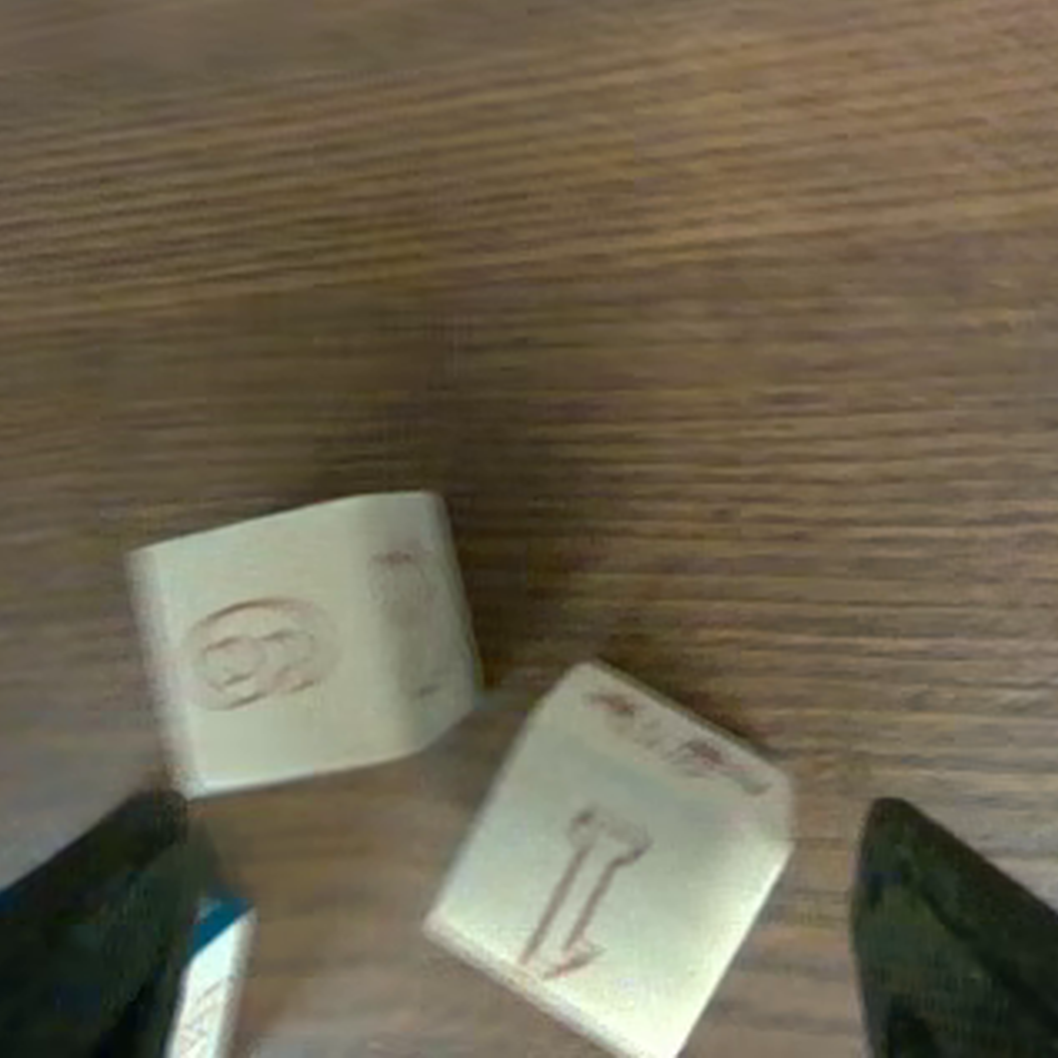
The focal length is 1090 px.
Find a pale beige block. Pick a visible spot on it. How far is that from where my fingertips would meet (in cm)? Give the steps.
Where the fingertips would meet: pixel (515, 851), depth ≈ 9.5 cm
Pale beige block: pixel (619, 862), depth ≈ 11.8 cm
Forward = object depth - fingertip depth = 11.8 - 9.5 = 2.3 cm
Right of the fingertips ≈ 1.1 cm
Down from the fingertips ≈ 1.0 cm
Total distance = √(forward² + right² + down²) = √(2.3² + 1.1² + 1.0²) = 2.7 cm
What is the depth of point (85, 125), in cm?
17.3
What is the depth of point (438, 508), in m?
0.153
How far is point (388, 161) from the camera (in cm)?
16.1
